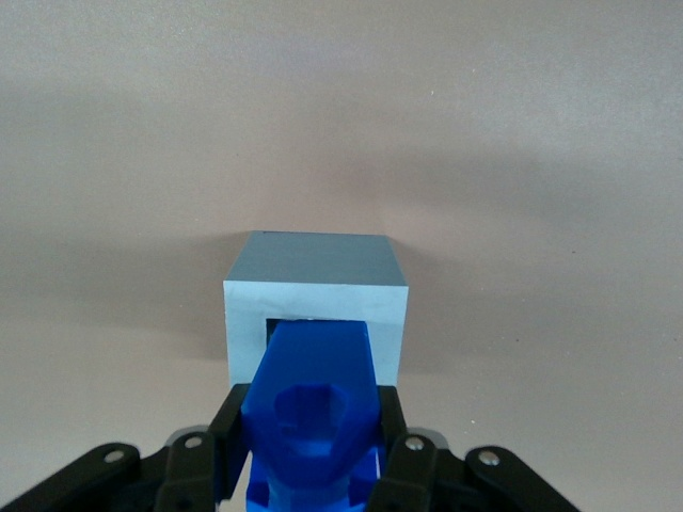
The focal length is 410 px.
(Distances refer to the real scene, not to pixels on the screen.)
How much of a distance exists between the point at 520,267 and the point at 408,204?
3.71 inches

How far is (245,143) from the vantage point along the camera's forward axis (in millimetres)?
250

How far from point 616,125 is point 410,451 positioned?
254mm

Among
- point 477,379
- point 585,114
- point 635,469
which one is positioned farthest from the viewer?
point 635,469

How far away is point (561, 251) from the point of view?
0.938ft

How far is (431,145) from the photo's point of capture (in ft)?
0.840

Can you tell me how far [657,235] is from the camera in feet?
0.935

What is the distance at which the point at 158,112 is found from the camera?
24.1 centimetres

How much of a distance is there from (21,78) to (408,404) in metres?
0.334

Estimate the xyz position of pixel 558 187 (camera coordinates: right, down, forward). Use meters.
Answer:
(0.140, -0.046, 0.269)

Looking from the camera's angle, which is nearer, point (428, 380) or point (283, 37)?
point (283, 37)

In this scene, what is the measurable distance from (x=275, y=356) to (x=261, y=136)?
0.142 meters

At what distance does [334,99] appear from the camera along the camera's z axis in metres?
0.244

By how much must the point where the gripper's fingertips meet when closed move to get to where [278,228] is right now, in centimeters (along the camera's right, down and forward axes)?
(-3.5, -7.2, 11.5)

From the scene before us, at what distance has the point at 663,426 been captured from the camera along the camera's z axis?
0.348 meters

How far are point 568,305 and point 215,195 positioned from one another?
0.858 feet

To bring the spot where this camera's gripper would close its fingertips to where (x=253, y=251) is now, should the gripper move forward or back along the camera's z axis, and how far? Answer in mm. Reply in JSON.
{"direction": "forward", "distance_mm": 83}

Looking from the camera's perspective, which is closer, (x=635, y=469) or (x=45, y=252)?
(x=45, y=252)

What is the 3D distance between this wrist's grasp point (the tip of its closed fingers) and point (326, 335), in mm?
40

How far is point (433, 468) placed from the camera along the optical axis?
9.7 cm

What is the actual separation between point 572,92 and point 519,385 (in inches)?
8.57

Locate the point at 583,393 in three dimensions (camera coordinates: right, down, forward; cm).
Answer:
(19.3, 11.1, 33.2)

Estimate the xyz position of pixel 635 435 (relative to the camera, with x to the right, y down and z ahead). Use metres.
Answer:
(0.249, 0.155, 0.351)

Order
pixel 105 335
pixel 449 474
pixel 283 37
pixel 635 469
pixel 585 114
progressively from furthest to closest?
pixel 635 469
pixel 105 335
pixel 585 114
pixel 283 37
pixel 449 474

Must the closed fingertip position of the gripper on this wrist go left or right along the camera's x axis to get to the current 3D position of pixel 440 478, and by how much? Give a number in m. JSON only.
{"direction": "right", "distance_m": 0.032}

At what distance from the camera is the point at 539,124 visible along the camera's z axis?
0.834 ft

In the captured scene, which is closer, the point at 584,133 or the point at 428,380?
the point at 584,133
